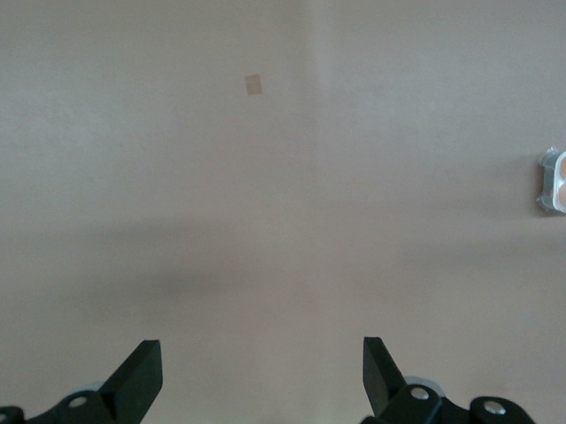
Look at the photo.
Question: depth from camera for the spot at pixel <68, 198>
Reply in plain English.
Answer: Along the camera's viewing axis, the spot at pixel <68, 198> is 55.6 centimeters out.

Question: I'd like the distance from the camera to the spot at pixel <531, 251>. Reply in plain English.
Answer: The spot at pixel <531, 251> is at a depth of 58.8 centimeters.

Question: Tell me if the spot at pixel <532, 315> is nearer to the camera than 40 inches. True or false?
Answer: True.

